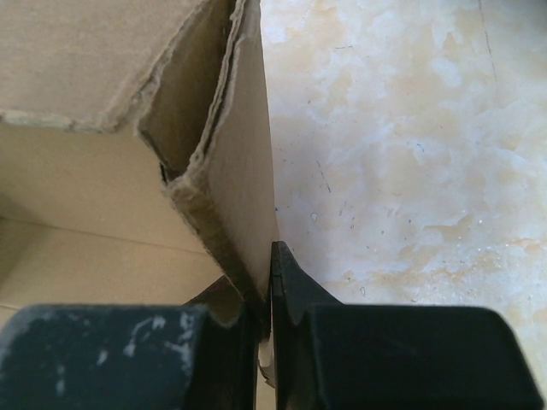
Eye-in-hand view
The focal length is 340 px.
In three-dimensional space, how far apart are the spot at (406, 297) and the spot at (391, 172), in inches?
3.1 inches
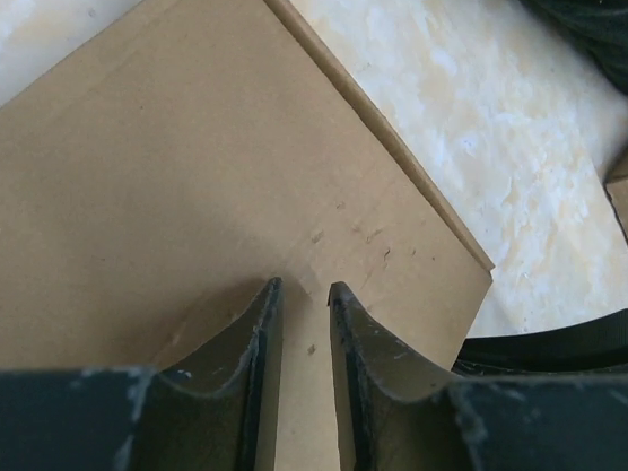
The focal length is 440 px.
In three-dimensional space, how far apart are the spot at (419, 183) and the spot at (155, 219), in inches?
4.3 inches
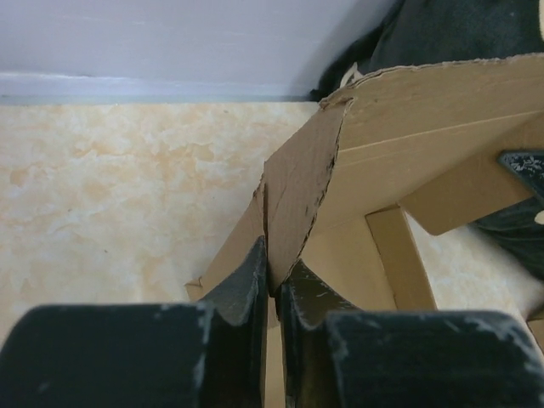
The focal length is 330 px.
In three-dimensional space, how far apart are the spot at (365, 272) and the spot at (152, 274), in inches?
9.9 inches
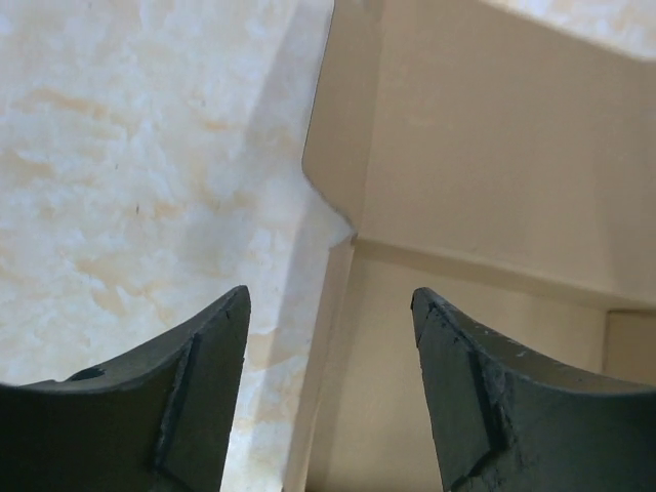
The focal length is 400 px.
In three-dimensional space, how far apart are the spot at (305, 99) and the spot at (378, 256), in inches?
5.3 inches
